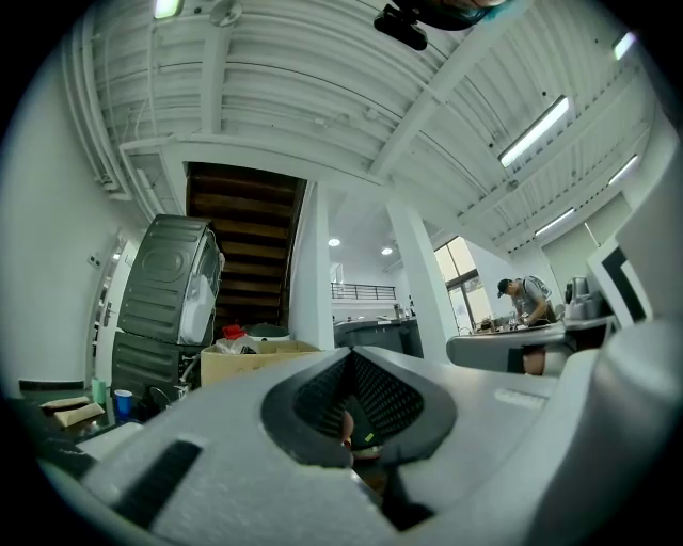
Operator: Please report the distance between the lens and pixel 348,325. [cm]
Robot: It's roughly 112.4 cm from the lens.
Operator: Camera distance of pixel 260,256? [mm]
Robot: The camera is 1824 mm from pixel 260,256.
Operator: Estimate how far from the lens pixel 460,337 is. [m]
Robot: That's 0.130 m.
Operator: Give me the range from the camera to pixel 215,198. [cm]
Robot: Depth: 136.1 cm.
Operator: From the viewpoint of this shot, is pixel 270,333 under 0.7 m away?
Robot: no
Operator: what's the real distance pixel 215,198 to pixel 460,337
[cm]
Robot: ~211.9 cm
